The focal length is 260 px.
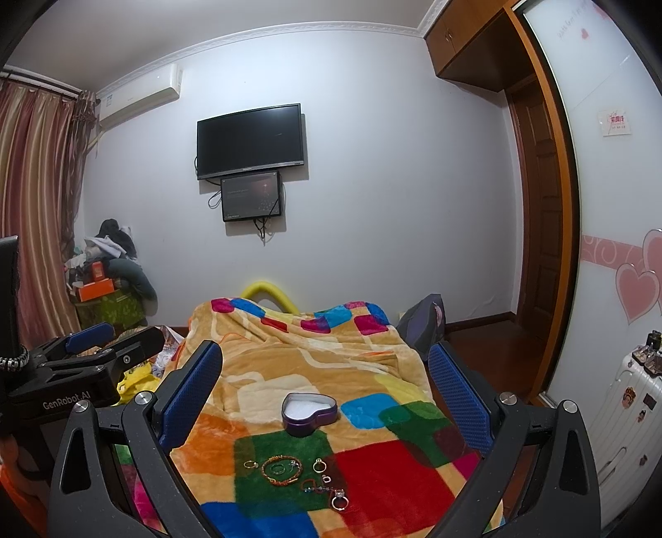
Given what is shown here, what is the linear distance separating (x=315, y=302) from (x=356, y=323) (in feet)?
2.731

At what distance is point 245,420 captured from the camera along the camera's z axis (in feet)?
1.301

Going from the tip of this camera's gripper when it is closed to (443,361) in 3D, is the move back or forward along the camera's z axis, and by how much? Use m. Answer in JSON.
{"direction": "back", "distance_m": 0.025}

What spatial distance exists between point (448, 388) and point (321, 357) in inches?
21.78

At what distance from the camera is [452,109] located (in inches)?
57.81

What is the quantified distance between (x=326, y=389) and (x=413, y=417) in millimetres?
195

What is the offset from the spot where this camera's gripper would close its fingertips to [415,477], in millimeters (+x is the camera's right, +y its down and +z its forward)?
(124, 240, 119)

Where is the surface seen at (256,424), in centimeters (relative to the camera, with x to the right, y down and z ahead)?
(-11.9, 26.9, 39.0)

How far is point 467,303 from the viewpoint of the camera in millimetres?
1810

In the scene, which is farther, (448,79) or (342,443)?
(448,79)

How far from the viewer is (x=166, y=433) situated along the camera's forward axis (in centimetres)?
6.1

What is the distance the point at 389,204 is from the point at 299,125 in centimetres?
78.7

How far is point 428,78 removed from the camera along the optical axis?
1.410 m

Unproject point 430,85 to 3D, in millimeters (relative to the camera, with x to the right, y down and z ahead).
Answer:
(814, -1431, 1426)

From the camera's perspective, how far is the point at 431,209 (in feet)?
5.377

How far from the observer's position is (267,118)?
1.404 meters

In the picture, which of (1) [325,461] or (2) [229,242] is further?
(2) [229,242]

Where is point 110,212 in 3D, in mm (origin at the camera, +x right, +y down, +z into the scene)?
(-1787, -521, 1550)

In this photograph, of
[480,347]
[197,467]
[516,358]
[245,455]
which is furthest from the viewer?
[480,347]

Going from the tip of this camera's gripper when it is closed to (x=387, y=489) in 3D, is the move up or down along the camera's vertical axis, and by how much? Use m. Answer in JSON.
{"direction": "down", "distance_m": 0.246}

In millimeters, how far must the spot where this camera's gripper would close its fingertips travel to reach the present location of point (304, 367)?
481

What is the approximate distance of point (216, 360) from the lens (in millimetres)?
110

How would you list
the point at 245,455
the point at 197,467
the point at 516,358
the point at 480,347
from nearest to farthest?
1. the point at 197,467
2. the point at 245,455
3. the point at 516,358
4. the point at 480,347

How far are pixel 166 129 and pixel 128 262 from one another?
104.3 centimetres

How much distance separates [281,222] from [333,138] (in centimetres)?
66.9

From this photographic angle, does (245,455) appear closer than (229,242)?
Yes

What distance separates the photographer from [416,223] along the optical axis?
1657 millimetres
